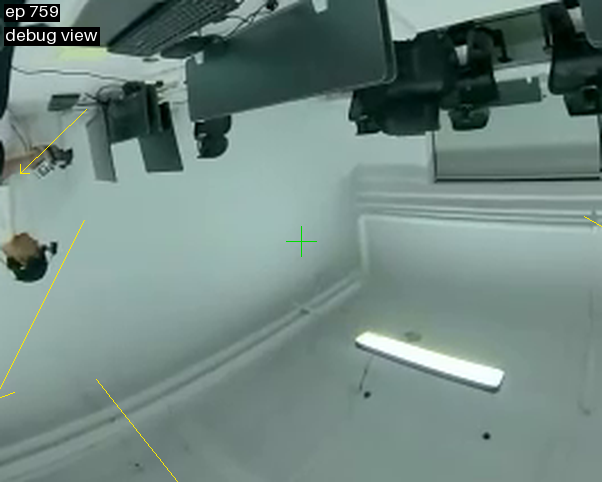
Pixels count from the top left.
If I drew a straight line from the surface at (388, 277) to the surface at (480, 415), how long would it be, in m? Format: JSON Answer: {"value_m": 1.99}
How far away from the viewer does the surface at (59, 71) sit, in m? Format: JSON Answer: {"value_m": 0.98}
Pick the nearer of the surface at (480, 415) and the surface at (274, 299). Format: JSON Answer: {"value": "surface at (480, 415)"}
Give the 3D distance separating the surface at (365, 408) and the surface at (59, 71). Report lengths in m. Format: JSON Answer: {"value_m": 3.22}
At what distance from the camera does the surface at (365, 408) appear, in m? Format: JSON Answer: {"value_m": 2.99}
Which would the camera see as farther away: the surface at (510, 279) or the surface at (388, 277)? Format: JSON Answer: {"value": "surface at (388, 277)"}
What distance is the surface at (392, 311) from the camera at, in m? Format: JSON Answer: {"value_m": 4.19}
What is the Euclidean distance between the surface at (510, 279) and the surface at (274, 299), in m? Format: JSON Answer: {"value_m": 2.43}
